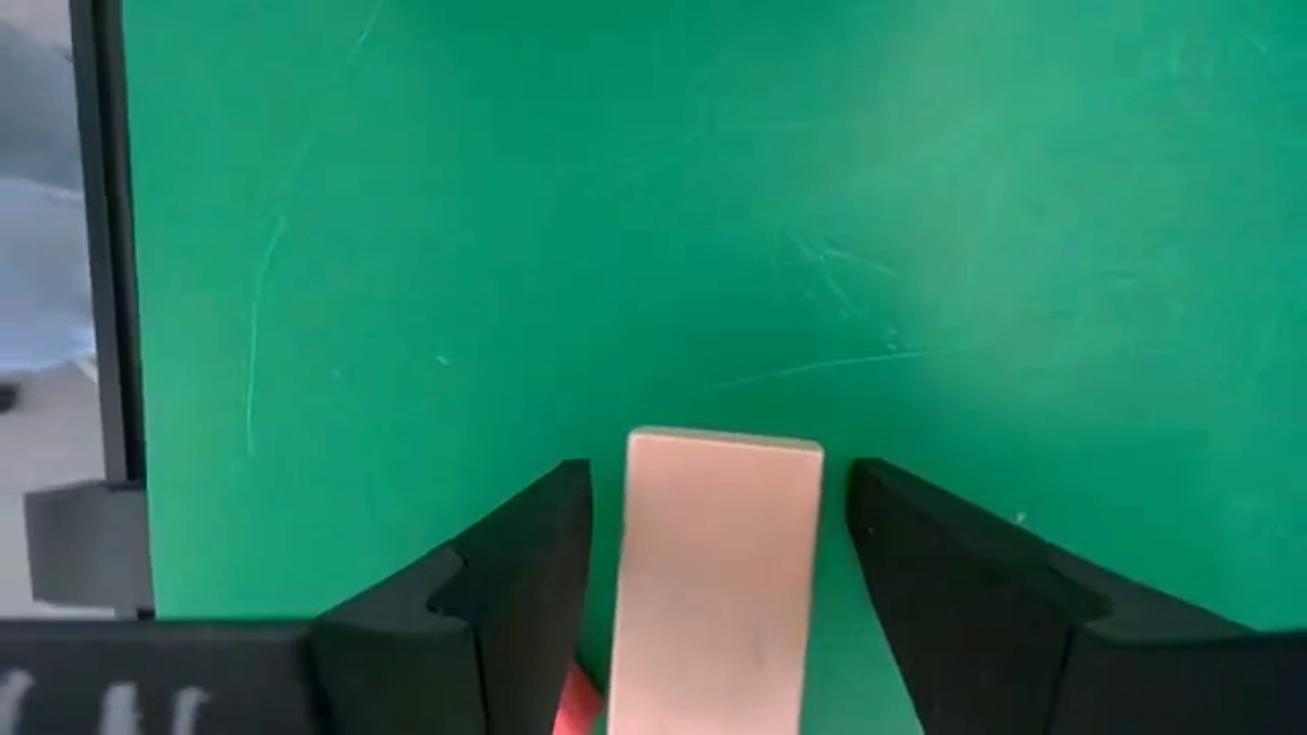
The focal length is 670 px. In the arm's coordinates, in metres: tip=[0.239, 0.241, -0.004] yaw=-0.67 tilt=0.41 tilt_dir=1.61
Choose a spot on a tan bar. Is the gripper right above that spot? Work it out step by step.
Tan bar: at (723, 488)
Where the gripper would land: (718, 484)
Error right in the image: about 0.004 m
Error up in the image: about 0.003 m
Image right, in the arm's axes = (cos(yaw), sin(yaw)) = (cos(-0.67), sin(-0.67)) = (0.784, -0.621)
Image up, in the arm's axes = (-sin(yaw), cos(yaw)) = (0.621, 0.784)
Move = error right * image right + error up * image up = 0.004 * (0.784, -0.621) + 0.003 * (0.621, 0.784) = (0.005, 0.000) m
New position = tip + move = (0.239, 0.241) + (0.005, 0.000) = (0.244, 0.241) m
Length of the move = sqrt(0.005^2 + 0.000^2) = 0.005 m
Lined up (within 0.02 m)? 0.005 < 0.02, so yes
